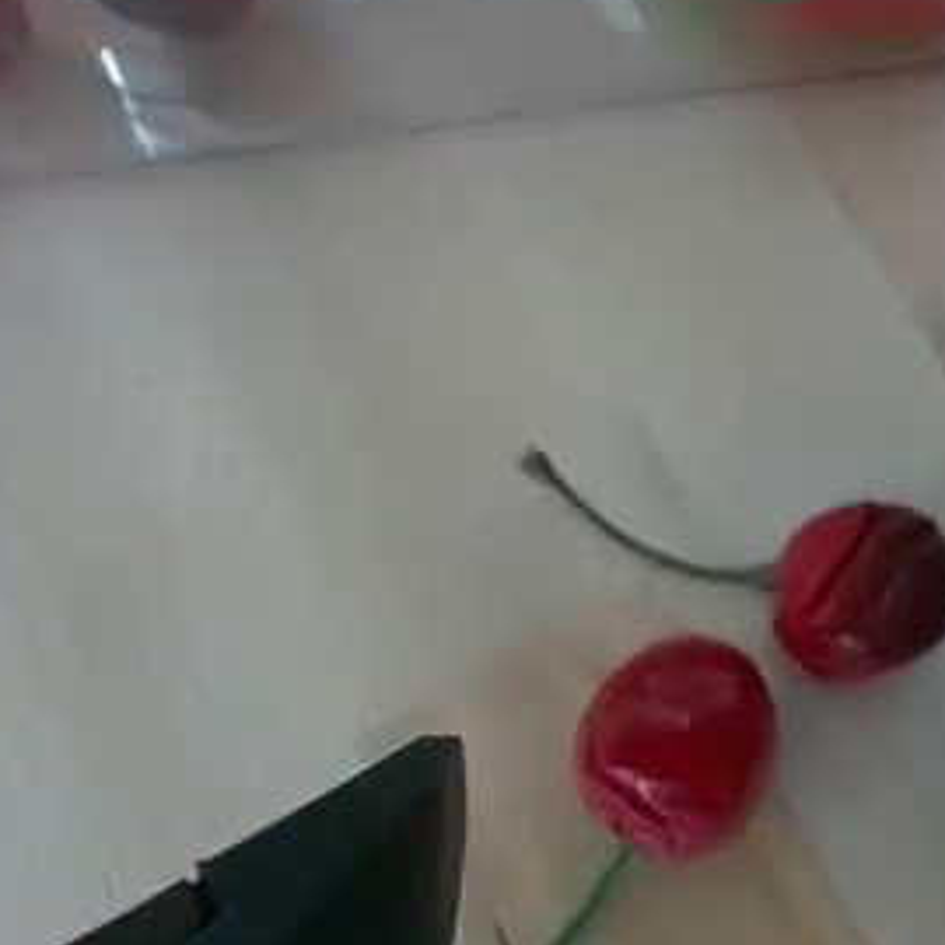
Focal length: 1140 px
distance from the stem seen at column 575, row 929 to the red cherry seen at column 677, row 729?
Just about 3.2 cm.
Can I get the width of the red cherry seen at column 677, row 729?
That'd be about 2.1 cm.
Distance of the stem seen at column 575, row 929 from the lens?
Close to 13.6 cm.
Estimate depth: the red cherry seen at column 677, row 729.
About 12.1 cm.
